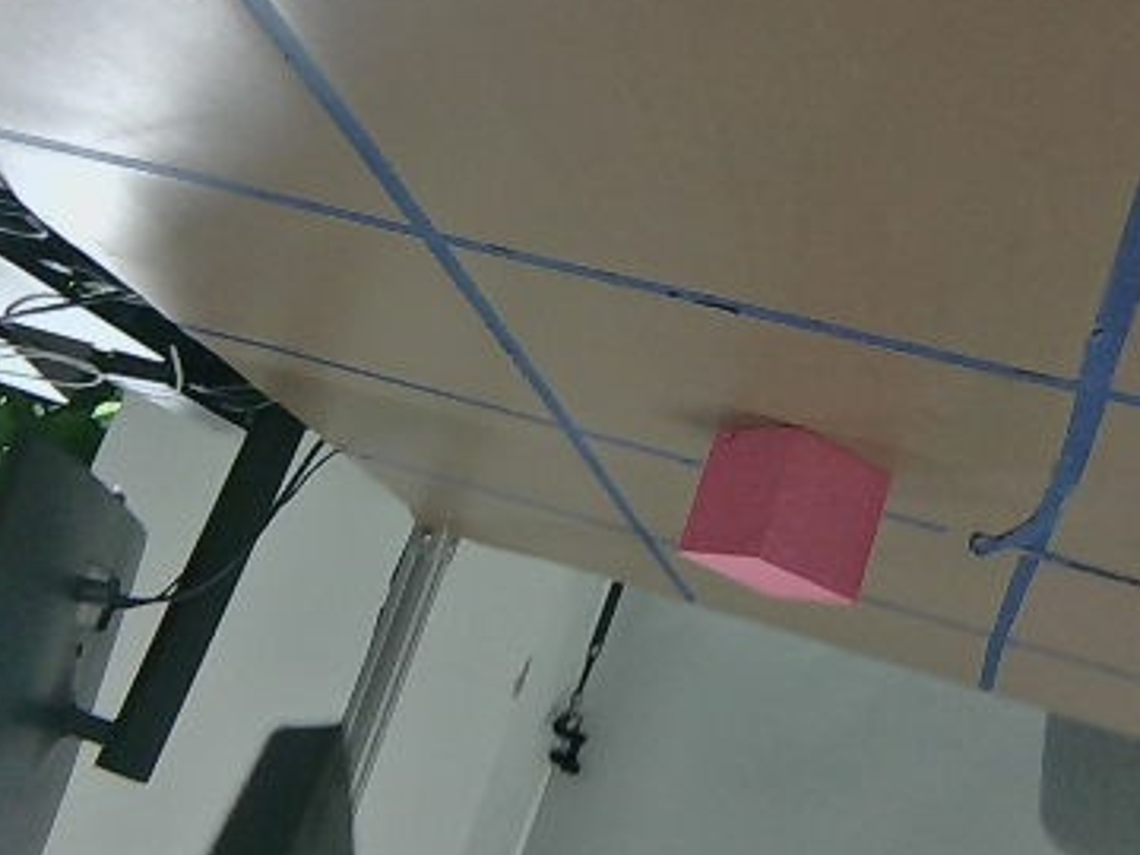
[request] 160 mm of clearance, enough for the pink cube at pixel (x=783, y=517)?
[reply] yes
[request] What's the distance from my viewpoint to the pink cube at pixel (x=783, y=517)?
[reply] 0.603 m
